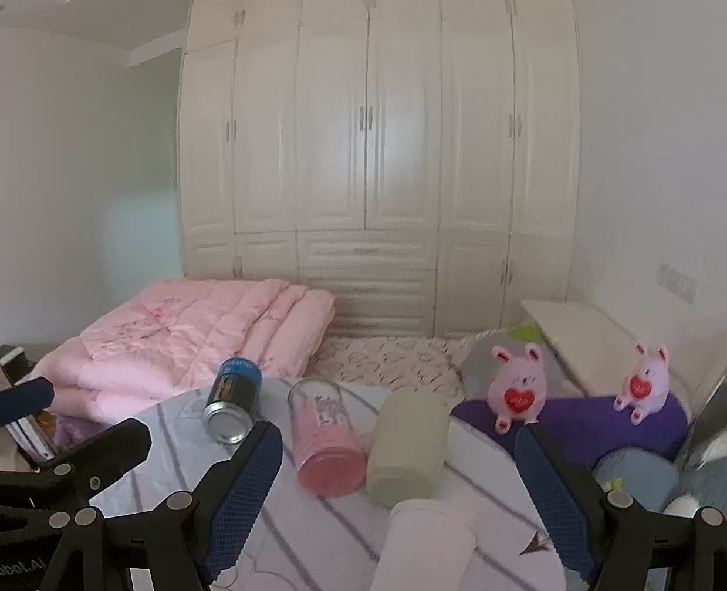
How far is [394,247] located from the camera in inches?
78.20

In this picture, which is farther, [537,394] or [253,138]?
[253,138]

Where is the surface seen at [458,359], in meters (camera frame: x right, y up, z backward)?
(0.374, -0.250, -1.380)

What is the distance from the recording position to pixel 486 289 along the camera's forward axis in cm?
197.1

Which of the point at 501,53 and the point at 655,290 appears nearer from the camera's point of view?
the point at 655,290

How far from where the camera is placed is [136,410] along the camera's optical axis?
849mm

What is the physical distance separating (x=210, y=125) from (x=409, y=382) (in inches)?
73.51

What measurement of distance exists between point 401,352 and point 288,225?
1.007 m

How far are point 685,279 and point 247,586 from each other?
1381 millimetres

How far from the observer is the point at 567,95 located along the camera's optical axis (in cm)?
157.2

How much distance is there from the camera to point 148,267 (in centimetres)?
278.8

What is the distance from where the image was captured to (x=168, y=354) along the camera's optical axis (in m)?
0.967

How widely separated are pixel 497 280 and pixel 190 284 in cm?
161.9

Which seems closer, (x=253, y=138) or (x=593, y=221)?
(x=593, y=221)

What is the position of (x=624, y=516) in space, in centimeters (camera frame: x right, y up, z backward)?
(5.9, -4.9, -5.4)

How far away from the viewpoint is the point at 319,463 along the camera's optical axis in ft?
0.991

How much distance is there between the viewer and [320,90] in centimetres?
177.3
